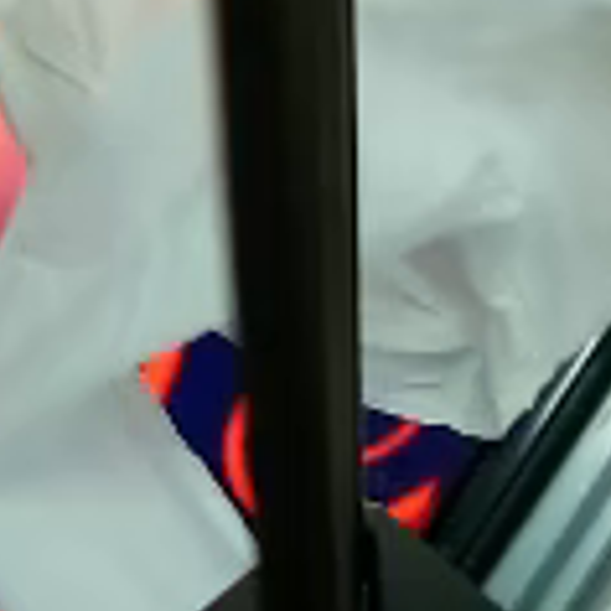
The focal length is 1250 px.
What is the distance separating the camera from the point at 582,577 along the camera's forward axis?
0.443 m

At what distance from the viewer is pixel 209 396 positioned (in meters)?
0.399

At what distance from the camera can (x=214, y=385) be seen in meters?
0.400

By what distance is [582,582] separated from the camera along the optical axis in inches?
17.46

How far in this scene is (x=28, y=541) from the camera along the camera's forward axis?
354 millimetres

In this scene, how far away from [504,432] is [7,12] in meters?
0.208

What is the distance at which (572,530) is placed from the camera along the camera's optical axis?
0.441m

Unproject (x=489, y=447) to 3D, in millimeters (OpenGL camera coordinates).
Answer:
(64, -50, -430)

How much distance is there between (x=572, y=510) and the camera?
0.440 m

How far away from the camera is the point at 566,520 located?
1.443 feet

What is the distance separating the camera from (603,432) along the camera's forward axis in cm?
43.9

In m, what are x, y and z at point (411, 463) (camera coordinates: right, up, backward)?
(0.036, -0.054, -0.425)

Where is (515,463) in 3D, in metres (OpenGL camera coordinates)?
(0.073, -0.055, -0.433)
